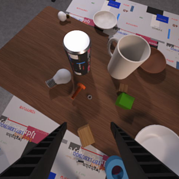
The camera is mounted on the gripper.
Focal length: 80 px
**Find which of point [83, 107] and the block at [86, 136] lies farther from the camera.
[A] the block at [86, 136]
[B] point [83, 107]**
[B]

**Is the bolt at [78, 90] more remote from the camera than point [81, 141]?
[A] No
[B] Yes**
[B]

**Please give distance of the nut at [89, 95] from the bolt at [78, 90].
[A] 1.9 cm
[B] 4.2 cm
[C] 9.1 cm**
[B]

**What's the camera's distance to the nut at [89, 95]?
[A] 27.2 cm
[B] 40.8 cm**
[A]

